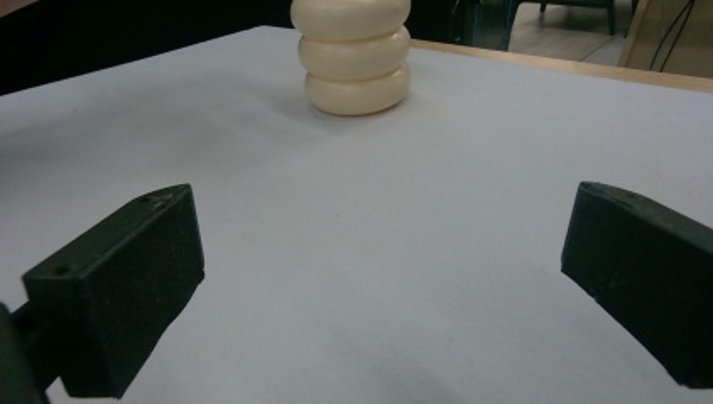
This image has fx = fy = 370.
Find the difference in distance from the camera, point column 570, row 63 versus the ribbed cup at column 357, row 58.
Answer:
144 millimetres
What's the camera's distance to point column 482, row 354?
Answer:
147 millimetres
Nearer to camera: point column 551, row 97, or point column 304, row 371?
Answer:
point column 304, row 371
So how far away from us is point column 320, row 21 in this picture?
Answer:
286 millimetres
Distance between the ribbed cup at column 357, row 58 and point column 416, row 328 please
Answer:
224 millimetres
How much distance lies between point column 570, row 63 and point column 34, row 200, point to point?
Answer:
555 millimetres
Need depth of point column 416, row 328 from the camera.
Answer:
159 millimetres
